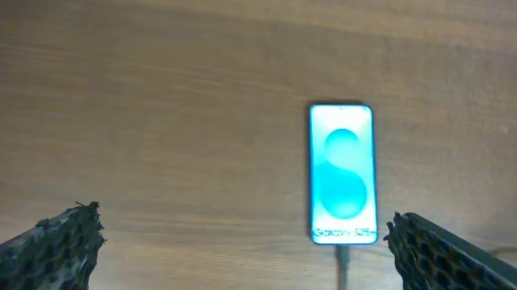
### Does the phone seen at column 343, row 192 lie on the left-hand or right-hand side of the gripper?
Right, judging by the image.

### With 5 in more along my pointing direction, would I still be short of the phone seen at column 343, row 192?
Yes

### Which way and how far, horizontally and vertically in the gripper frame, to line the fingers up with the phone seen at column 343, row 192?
Shift 4.1 in right and 6.6 in down.

